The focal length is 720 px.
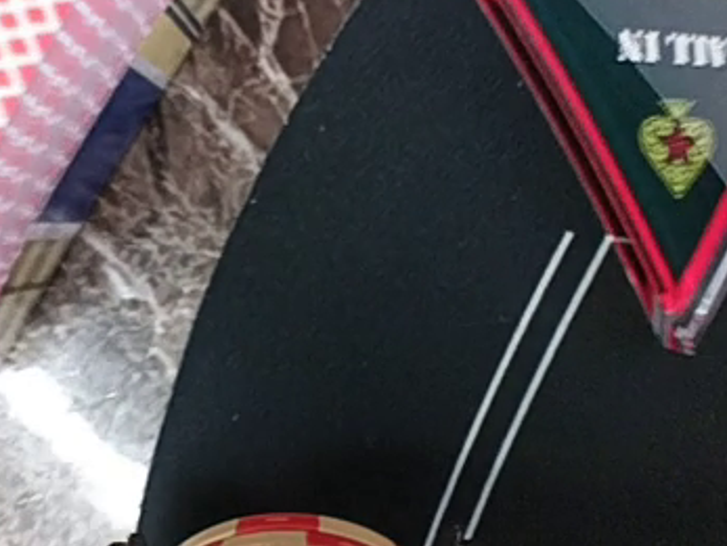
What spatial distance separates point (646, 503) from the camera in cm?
10.9

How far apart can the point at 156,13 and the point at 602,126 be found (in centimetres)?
6.4

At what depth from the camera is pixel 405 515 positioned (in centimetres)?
10.8

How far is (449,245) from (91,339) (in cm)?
5.7

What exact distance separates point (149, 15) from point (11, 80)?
0.020 metres

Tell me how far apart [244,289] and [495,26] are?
0.054 m

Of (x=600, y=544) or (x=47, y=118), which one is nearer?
(x=47, y=118)

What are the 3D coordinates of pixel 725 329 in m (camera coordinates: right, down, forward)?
(0.059, 0.010, 0.107)

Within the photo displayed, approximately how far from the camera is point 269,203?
103 millimetres

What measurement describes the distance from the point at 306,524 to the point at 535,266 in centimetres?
4.9

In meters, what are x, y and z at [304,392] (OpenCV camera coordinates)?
(-0.009, 0.018, 0.106)

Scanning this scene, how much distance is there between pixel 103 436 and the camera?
108 mm

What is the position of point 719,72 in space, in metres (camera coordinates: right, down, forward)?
(0.055, -0.029, 0.098)

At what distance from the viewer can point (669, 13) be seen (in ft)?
0.321

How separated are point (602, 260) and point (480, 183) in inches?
0.88

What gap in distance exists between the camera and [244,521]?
0.088 metres

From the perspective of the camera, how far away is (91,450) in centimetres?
10.8

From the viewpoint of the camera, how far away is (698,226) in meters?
0.100

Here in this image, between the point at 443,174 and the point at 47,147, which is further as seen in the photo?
the point at 443,174

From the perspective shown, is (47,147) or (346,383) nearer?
(47,147)

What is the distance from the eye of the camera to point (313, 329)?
105 millimetres
